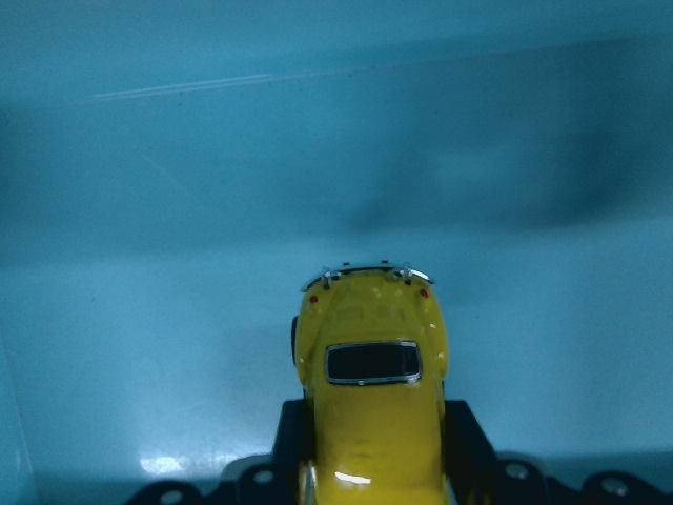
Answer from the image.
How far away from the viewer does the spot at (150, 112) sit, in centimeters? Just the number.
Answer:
19.1
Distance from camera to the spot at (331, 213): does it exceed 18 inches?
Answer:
no
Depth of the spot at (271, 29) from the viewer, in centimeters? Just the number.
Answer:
18.5
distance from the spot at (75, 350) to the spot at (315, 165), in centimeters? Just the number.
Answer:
13.0
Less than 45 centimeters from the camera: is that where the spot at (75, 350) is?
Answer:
yes
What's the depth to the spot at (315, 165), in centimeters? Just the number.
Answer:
19.0
